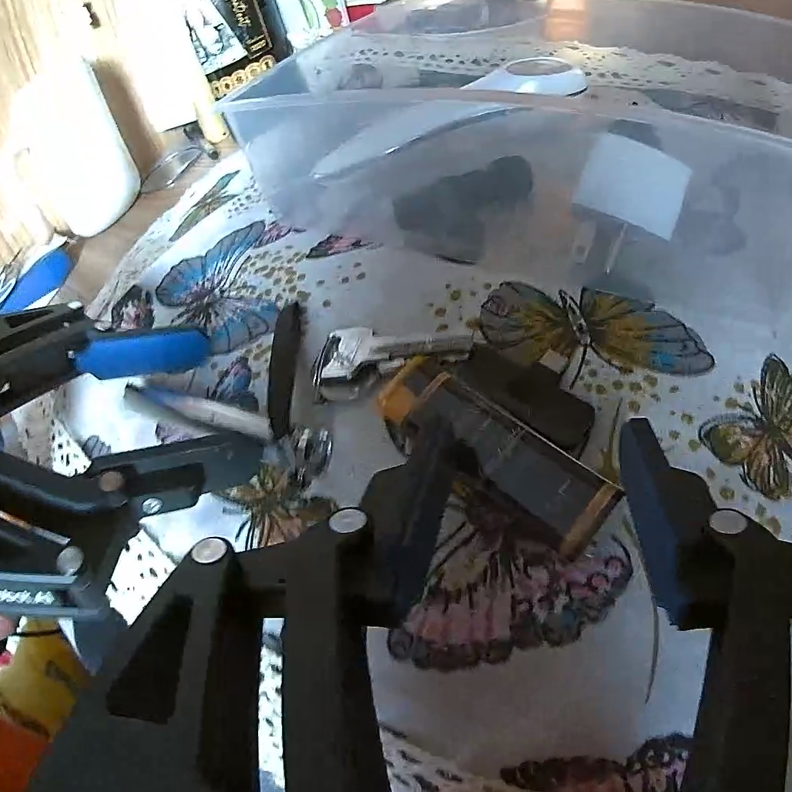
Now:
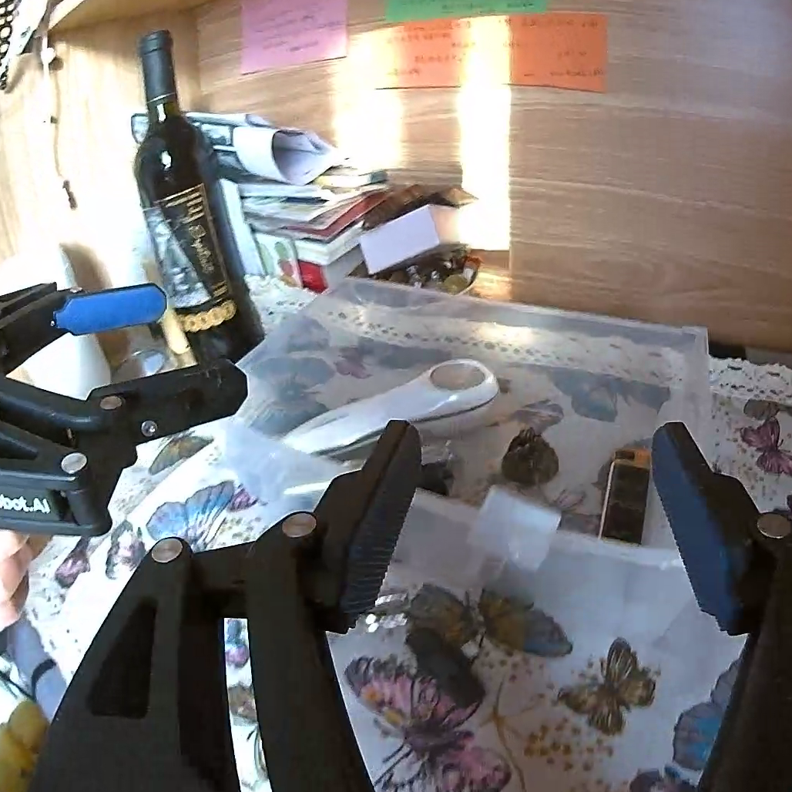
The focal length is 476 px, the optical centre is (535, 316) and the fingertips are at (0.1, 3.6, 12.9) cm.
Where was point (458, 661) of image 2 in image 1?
[552, 385]
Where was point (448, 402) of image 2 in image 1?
[527, 90]
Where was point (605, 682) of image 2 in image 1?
[761, 415]
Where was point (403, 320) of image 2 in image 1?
[469, 44]
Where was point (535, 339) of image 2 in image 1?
[622, 61]
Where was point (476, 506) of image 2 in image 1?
[572, 178]
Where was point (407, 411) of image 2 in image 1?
[478, 103]
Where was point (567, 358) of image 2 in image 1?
[659, 82]
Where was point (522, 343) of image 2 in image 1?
[608, 66]
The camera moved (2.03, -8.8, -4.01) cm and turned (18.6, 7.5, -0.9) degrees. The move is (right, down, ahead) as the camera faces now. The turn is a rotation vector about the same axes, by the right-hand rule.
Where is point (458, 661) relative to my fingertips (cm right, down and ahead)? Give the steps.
Match in image 1: (552, 385)
Lens distortion: too large to triangulate
Estimated depth: about 16.9 cm
Right of the camera: about -3.4 cm
Down from the camera: about 15.3 cm
Offset = (right, down, depth) - fingertips = (-3.4, 15.3, 16.9) - (0.1, 3.6, 12.9) = (-3.5, 11.7, 4.0) cm
Between the fingers? no
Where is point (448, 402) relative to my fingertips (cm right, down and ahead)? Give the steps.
Match in image 1: (527, 90)
Lens distortion: too large to triangulate
Estimated depth: about 27.4 cm
Right of the camera = (x - centre x) * depth / focal length = (448 - 535) * 27.4 / 476 = -5.0 cm
Down from the camera = (y - centre y) * depth / focal length = (402 - 316) * 27.4 / 476 = 5.0 cm
Offset = (right, down, depth) - fingertips = (-5.0, 5.0, 27.4) - (0.1, 3.6, 12.9) = (-5.1, 1.4, 14.5) cm
Between the fingers? no
